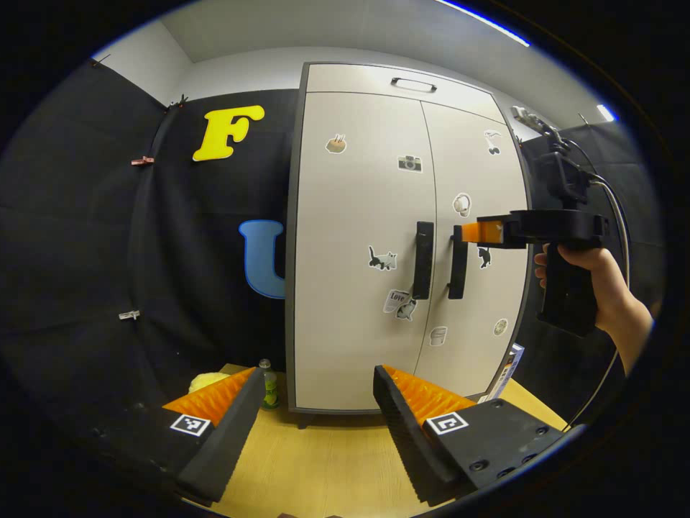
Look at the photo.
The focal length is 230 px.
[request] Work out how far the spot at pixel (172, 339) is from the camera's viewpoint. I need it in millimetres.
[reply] 726 mm
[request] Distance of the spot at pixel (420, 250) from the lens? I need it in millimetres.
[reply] 370 mm
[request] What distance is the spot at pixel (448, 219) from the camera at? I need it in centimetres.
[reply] 39.7 cm
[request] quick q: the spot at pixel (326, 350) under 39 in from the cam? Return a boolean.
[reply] True
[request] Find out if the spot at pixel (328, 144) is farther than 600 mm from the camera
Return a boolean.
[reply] False
